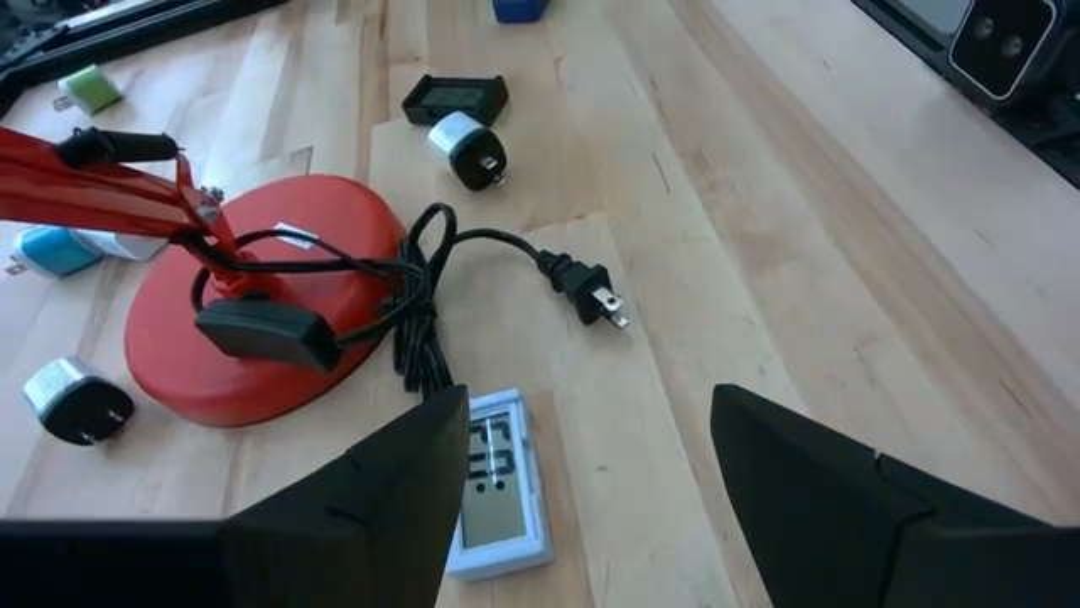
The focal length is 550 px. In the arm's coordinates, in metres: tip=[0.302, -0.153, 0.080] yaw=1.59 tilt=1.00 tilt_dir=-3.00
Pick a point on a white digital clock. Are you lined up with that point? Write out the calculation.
White digital clock: at (500, 546)
Spot straight below the gripper: (634, 531)
Error right in the picture ≈ -0.044 m
Error up in the picture ≈ -0.005 m
Picture right, in the arm's axes = (cos(yaw), sin(yaw)) = (cos(1.59), sin(1.59)) = (-0.019, 1.000)
Picture up, in the arm's axes = (-sin(yaw), cos(yaw)) = (-1.000, -0.019)
Move = error right * picture right + error up * picture up = -0.044 * (-0.019, 1.000) + (-0.005) * (-1.000, -0.019) = (0.006, -0.044) m
New position = tip + move = (0.302, -0.153) + (0.006, -0.044) = (0.308, -0.197) m
Length of the move = sqrt(0.006^2 + (-0.044)^2) = 0.044 m
Lined up (within 0.02 m)? 0.044 >= 0.02, so no
